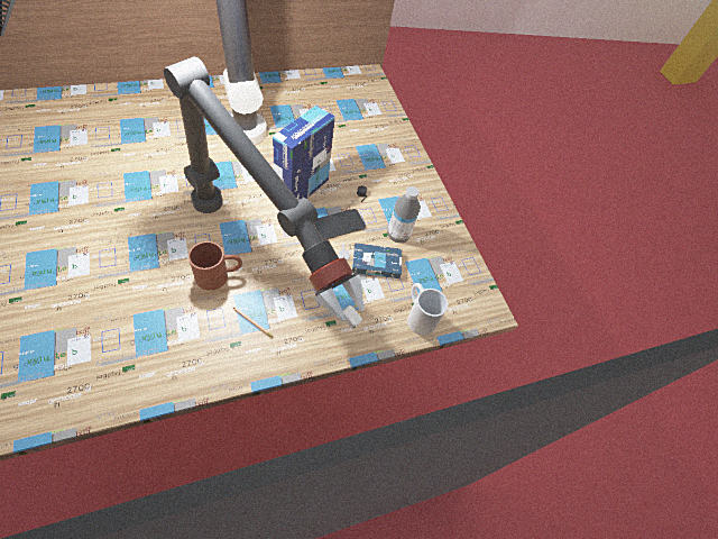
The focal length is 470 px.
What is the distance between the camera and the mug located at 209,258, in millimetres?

Roughly 1072 mm from the viewpoint.

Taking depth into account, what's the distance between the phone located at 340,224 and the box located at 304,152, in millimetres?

About 209 mm apart.

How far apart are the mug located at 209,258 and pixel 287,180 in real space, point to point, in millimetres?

Just about 262 mm.

